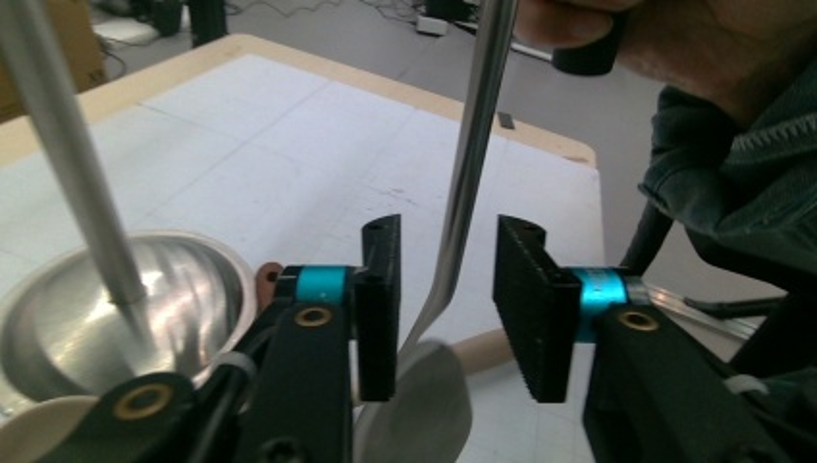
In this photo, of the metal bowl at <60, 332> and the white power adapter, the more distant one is the white power adapter.
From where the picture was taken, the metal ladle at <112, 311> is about 10.1in away.
